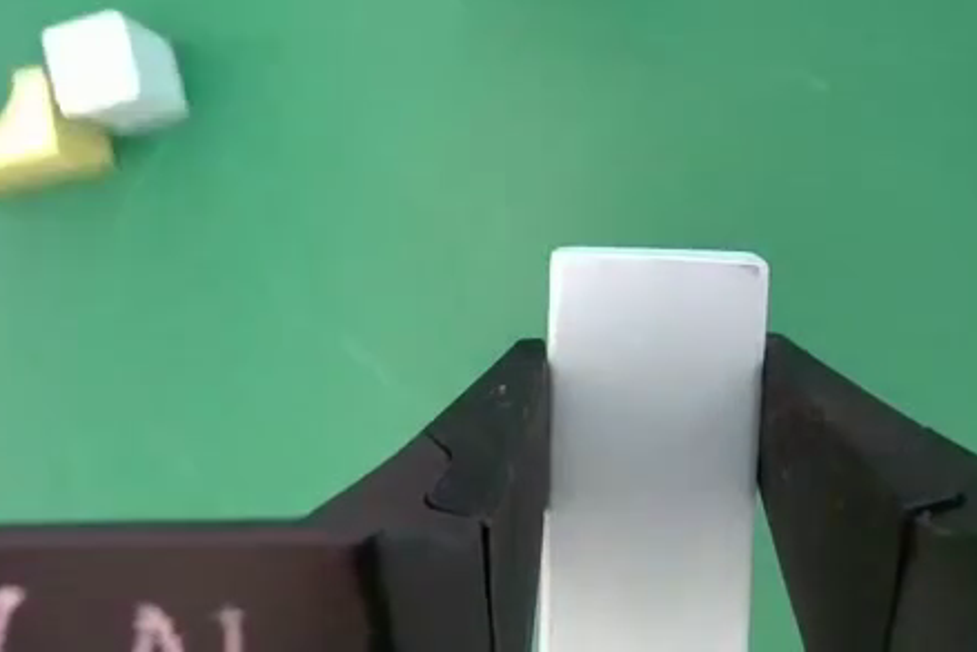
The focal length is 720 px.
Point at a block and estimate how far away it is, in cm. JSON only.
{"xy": [114, 72], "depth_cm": 24.0}
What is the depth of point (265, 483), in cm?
26.0
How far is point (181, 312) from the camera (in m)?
0.266
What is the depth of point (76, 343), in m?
0.267
